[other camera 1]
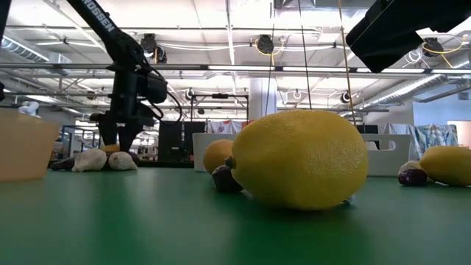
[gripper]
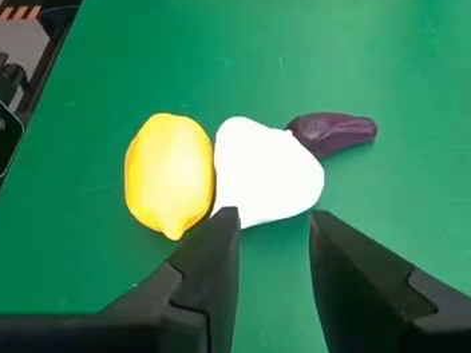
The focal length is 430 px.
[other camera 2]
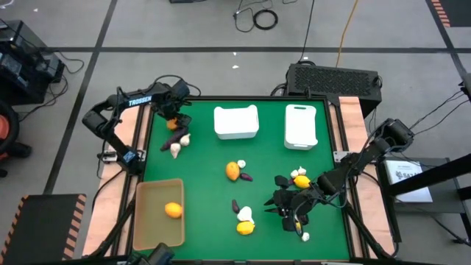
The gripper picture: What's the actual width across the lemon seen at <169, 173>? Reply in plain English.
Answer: From the image, the width of the lemon seen at <169, 173> is estimated at 46 millimeters.
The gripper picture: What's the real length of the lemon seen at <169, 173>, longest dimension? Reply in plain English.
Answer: End to end, the lemon seen at <169, 173> spans about 65 millimeters.
